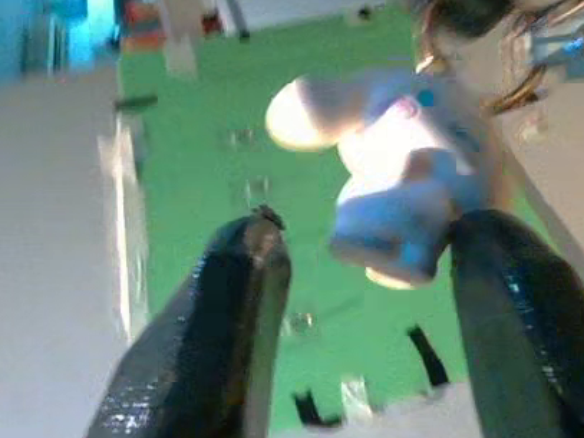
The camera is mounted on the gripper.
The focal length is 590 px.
nearest pick (point column 530, row 259, point column 498, row 165) = point column 530, row 259
distance from camera to point column 325, row 428 (centimeters) = 54.3
point column 214, row 270 camera distance (centimeters) = 7.7
3D distance between point column 474, row 388 and point column 325, row 428 (centimeters) = 48.4
Euclidean distance point column 545, row 305 to point column 398, row 141 (centimeters) = 5.0
point column 474, row 388 range from camera (centimeters) = 8.8
